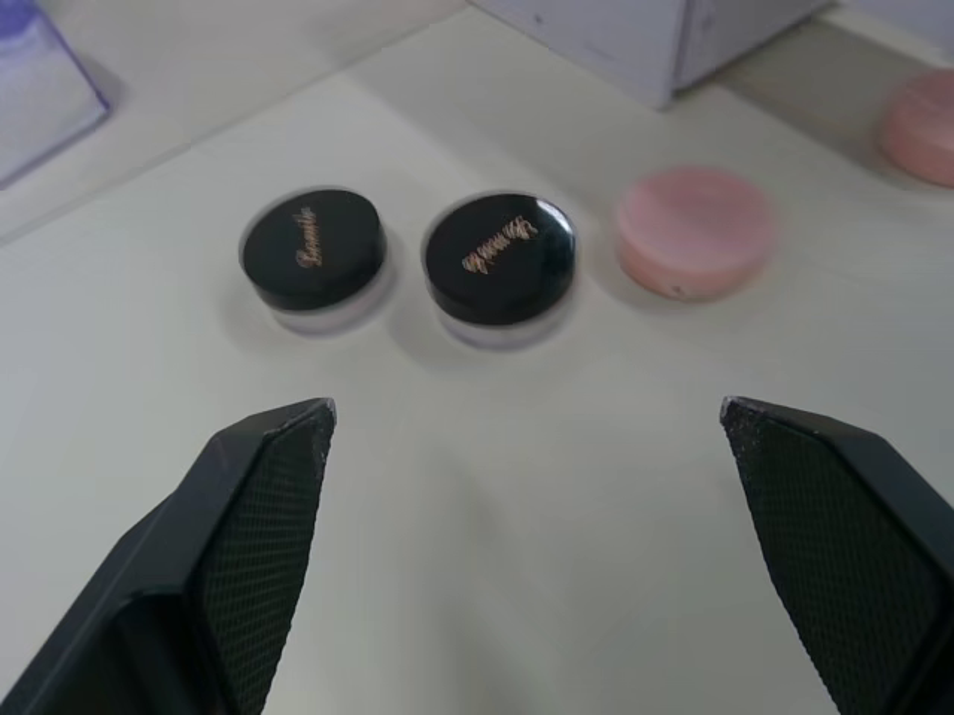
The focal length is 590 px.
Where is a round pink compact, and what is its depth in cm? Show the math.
Location: (696, 227)
Edge pixels: (620, 233), (774, 233)
Span in pixels = 774 − 620 = 154 px
True span ≈ 5.2 cm
Depth = focal length × true span ÷ span in pixels = 590 × 5.2 ÷ 154 = 19.9 cm
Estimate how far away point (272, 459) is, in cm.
7.3
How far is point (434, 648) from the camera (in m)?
0.139
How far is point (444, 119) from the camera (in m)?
0.283
